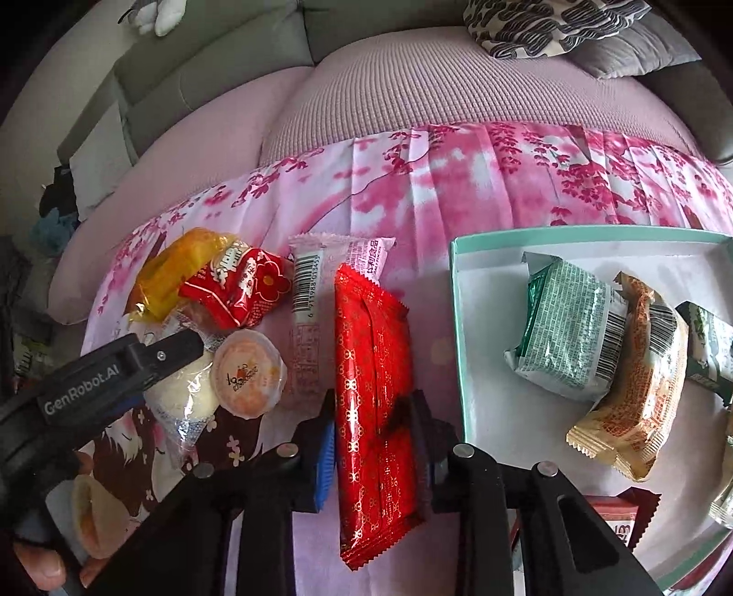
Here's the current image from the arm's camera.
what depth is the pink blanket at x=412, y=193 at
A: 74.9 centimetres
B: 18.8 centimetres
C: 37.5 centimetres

B

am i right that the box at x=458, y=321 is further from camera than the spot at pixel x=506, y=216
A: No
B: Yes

A

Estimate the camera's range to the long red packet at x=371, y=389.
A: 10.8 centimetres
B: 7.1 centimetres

A

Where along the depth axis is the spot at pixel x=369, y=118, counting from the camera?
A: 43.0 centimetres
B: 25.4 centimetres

B

